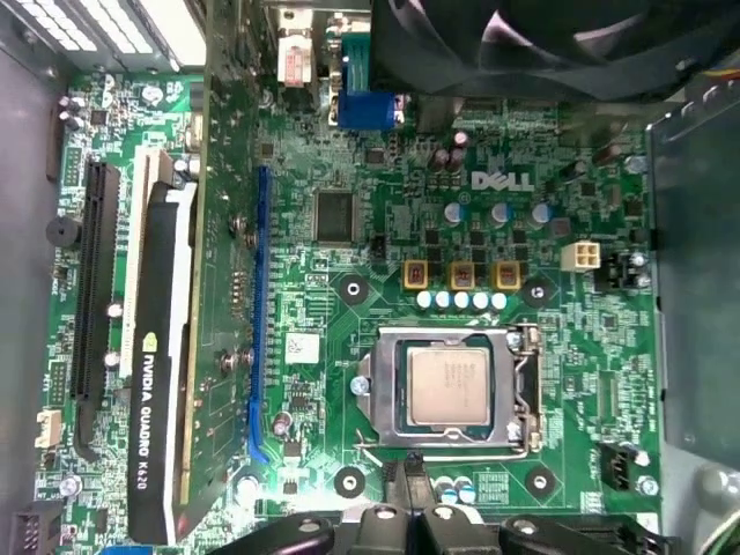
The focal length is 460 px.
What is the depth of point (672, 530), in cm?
18.9
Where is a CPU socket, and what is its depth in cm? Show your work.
Pixel: (448, 389)
Opposite edges: (369, 387), (539, 387)
Size in the image = 539 − 369 = 170 px
Actual size ≈ 6.8 cm
Depth = focal length × actual size / size in the image = 460 × 6.8 / 170 = 18.4 cm
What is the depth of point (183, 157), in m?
0.18
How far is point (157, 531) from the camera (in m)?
0.11
